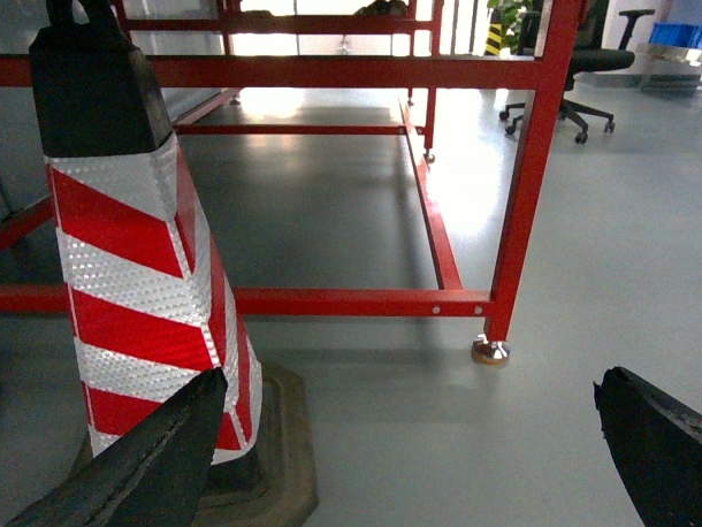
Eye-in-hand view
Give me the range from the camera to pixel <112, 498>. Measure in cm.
6.3 cm
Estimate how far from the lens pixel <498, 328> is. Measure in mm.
902 mm
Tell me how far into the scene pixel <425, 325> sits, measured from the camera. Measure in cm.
104.4 cm
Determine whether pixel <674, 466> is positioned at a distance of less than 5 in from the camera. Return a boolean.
True
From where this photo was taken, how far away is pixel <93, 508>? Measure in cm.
6.2 cm
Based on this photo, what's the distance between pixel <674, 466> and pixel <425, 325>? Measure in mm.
980 mm
